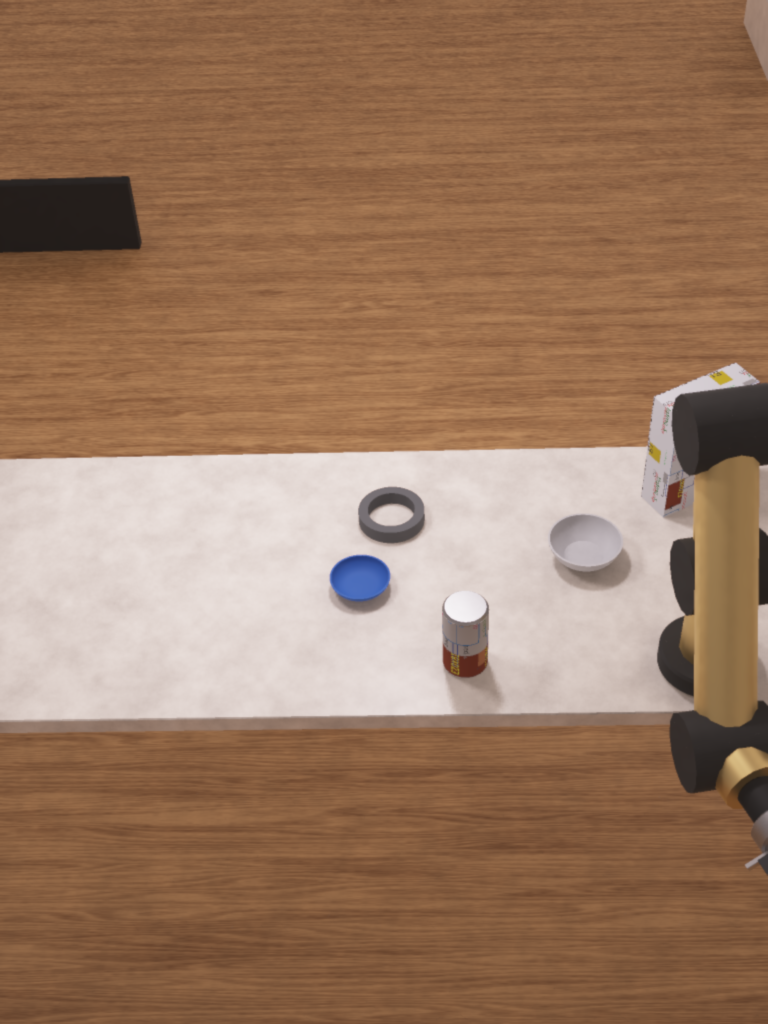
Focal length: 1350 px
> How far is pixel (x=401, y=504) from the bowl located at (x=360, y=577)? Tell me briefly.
That's roughly 0.2 m.
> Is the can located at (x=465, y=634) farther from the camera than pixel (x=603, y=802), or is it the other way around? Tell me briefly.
I'd go with pixel (x=603, y=802).
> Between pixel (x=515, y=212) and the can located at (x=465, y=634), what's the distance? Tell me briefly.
That's roughly 2.4 m.
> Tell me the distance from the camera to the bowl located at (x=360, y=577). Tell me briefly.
Maybe 2.1 m.
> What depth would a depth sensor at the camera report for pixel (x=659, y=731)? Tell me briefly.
Approximately 2.6 m.
